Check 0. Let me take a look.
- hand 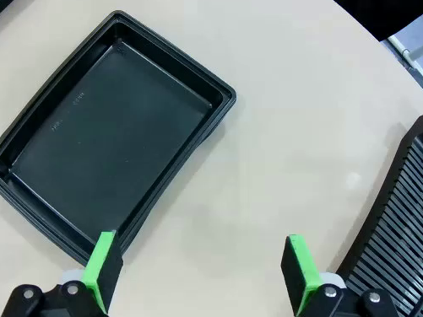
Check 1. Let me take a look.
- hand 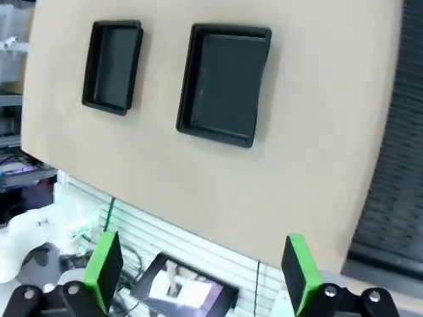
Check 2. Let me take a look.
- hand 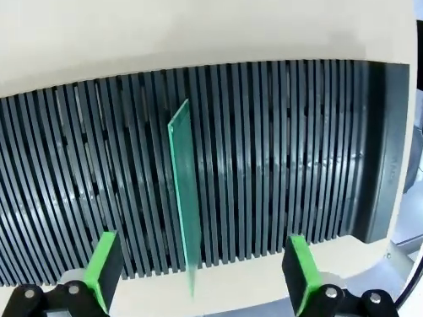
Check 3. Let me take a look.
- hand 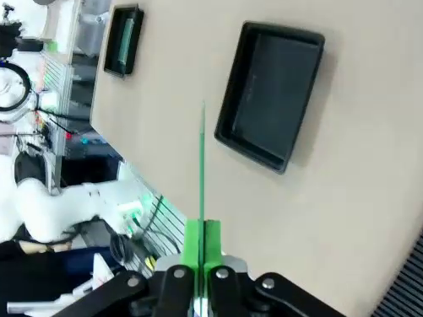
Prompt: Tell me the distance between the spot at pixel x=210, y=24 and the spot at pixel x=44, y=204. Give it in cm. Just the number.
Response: 65.3

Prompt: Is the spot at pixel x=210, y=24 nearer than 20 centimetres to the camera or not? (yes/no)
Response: no

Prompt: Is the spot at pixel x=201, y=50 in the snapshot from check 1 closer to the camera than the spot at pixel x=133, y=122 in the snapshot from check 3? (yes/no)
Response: yes

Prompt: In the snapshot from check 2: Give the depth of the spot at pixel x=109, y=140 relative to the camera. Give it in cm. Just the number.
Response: 21.3

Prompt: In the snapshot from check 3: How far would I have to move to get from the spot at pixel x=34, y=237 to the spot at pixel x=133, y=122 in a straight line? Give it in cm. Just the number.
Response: 42.7

